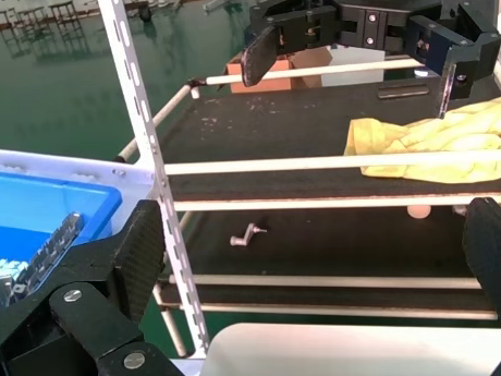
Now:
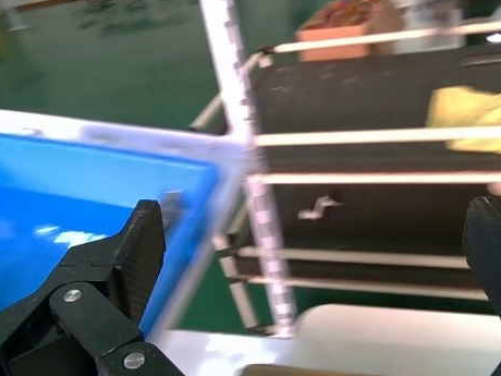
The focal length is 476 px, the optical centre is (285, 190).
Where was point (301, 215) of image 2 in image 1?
[232, 241]
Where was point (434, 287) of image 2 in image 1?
[353, 306]
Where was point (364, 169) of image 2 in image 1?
[282, 195]
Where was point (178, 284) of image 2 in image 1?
hidden
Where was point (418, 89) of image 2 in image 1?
[338, 120]
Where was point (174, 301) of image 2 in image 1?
hidden
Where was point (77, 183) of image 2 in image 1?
out of view
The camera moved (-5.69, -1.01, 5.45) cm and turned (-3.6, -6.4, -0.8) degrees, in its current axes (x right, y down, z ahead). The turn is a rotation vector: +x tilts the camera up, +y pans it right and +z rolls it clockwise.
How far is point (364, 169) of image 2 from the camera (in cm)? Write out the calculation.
Match in image 1: (282, 195)
Lens distortion: small
Without the rotation = (282, 195) rotated by (3.6, 6.4, 0.8) degrees = (336, 165)
Disparity in x = 336 - 364 = -28 px
Pixels from centre = 336 - 285 = 51 px
Depth = (focal length · move right - pixels from centre · move ahead) / disparity = (476 · (-5.69) - 51 · 5.45) / (-28) = (-2708.44 - 277.95) / (-28) = -2986.39 / (-28) = 106.7 cm
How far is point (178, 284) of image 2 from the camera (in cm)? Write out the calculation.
Match in image 1: hidden, so can't triangulate
Depth by eye ≈ 42.5 cm
